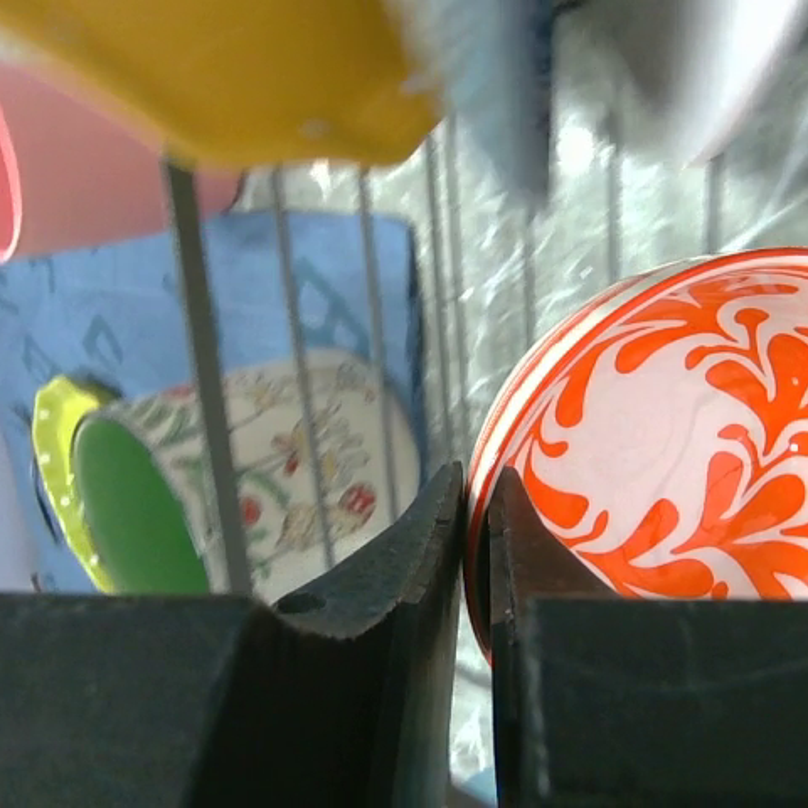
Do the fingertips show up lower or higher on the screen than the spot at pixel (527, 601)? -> In the picture, the fingertips appear higher than the spot at pixel (527, 601).
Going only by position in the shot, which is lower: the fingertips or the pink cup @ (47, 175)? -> The fingertips are lower in the shot.
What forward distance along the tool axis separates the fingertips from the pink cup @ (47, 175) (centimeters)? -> Approximately 14.2 cm.
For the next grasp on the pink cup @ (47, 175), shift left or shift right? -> The answer is left.
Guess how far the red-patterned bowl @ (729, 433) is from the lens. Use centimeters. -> Approximately 16.7 cm.
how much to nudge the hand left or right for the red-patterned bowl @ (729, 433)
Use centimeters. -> Probably 6.3 cm to the right.
